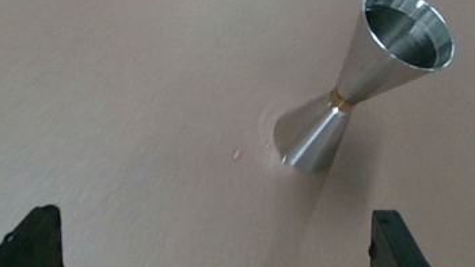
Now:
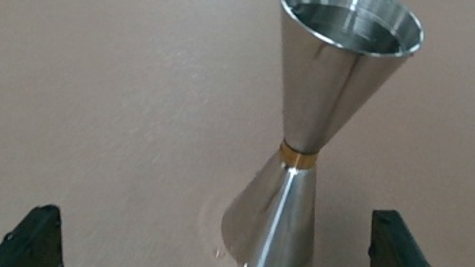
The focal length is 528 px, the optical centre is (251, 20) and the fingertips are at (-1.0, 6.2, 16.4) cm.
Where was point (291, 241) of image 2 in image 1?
[319, 152]
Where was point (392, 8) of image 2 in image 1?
[442, 30]
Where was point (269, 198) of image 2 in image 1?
[313, 121]
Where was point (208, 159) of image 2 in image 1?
[274, 76]
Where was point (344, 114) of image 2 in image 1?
[382, 89]
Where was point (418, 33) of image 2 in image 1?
[451, 53]
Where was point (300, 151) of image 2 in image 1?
[344, 99]
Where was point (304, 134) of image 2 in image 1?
[350, 92]
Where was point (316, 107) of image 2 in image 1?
[364, 80]
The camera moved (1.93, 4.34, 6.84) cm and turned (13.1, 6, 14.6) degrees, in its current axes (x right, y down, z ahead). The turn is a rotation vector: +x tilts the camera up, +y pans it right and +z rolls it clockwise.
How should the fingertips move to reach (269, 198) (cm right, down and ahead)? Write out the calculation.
Match in image 1: (313, 121)
Lens distortion: small
Without the rotation = (313, 121) rotated by (-13.1, -6, -14.6) degrees = (301, 238)
Disparity in y = 238 - 198 = 40 px
Pixels from centre = 238 - 20 = 218 px
Depth = (focal length × move down - pixels from centre × move ahead) / disparity = (528 × 4.34 - 218 × 6.84) / 40 = (2291.52 - 1491.12) / 40 = 800.4 / 40 = 20.0 cm
Right of the camera = (x - centre x) × depth / focal length = (269 - 251) × 20.0 / 528 = 0.7 cm
Down from the camera = (y - centre y) × depth / focal length = (198 - 20) × 20.0 / 528 = 6.7 cm
Offset = (right, down, depth) - fingertips = (0.7, 6.7, 20.0) - (-1.0, 6.2, 16.4) = (1.7, 0.5, 3.6) cm
Between the fingers? no
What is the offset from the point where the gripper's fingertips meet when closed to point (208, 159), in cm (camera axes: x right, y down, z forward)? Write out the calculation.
Match in image 1: (274, 76)
Lens distortion: small
Without the rotation = (274, 76) rotated by (-13.1, -6, -14.6) degrees = (249, 201)
Disparity in y = 201 - 159 = 42 px
Pixels from centre = 201 - 20 = 181 px
Depth = (focal length × move down - pixels from centre × move ahead) / disparity = (528 × 4.34 - 181 × 6.84) / 42 = (2291.52 - 1238.04) / 42 = 1053.48 / 42 = 25.1 cm
Right of the camera = (x - centre x) × depth / focal length = (208 - 251) × 25.1 / 528 = -2.0 cm
Down from the camera = (y - centre y) × depth / focal length = (159 - 20) × 25.1 / 528 = 6.6 cm
Offset = (right, down, depth) - fingertips = (-2.0, 6.6, 25.1) - (-1.0, 6.2, 16.4) = (-1.0, 0.4, 8.7) cm
Between the fingers? no
